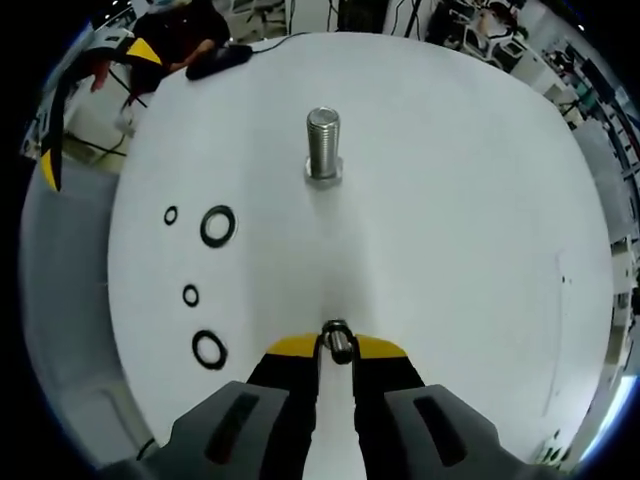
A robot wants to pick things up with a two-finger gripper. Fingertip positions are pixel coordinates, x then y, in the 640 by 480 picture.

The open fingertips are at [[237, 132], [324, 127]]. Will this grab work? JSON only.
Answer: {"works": false, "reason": "slips"}

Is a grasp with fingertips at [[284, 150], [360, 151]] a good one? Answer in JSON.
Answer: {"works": true}

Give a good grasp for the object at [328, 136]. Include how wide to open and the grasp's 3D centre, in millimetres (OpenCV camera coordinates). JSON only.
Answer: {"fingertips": [[274, 148], [371, 150]], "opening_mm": 66, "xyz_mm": [-3, -64, 132]}

